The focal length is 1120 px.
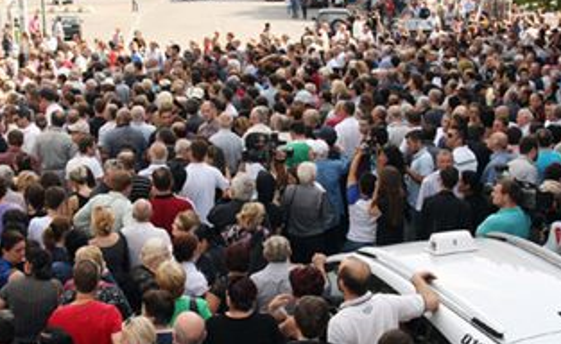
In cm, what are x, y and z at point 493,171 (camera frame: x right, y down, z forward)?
(222, -1, 1166)

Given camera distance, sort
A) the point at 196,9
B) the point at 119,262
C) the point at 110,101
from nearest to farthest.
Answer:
the point at 119,262 < the point at 110,101 < the point at 196,9

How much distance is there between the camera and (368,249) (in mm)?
8047

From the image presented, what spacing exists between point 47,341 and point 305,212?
4.61 m

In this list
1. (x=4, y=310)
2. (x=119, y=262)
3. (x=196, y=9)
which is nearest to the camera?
(x=4, y=310)

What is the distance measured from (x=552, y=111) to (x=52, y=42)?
67.1 ft

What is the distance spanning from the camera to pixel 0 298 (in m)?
7.78

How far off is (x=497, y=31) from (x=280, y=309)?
2381cm

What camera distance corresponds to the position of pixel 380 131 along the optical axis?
41.0ft

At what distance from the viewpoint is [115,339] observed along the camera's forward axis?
697cm

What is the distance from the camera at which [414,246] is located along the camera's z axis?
800cm

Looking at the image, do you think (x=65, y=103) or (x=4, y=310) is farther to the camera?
(x=65, y=103)

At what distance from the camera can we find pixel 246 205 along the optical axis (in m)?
9.54

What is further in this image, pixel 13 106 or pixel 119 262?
pixel 13 106

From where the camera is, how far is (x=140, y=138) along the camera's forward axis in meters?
13.6

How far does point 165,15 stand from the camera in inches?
2720

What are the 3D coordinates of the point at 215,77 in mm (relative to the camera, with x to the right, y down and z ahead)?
(-1201, -1749, 20903)

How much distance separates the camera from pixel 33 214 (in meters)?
10.1

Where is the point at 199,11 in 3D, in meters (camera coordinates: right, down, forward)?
(-5.13, -10.18, 71.55)

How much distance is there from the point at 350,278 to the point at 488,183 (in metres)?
4.92

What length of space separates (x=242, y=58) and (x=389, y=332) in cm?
1807

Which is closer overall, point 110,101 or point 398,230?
point 398,230

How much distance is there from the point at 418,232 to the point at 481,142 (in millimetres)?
2369
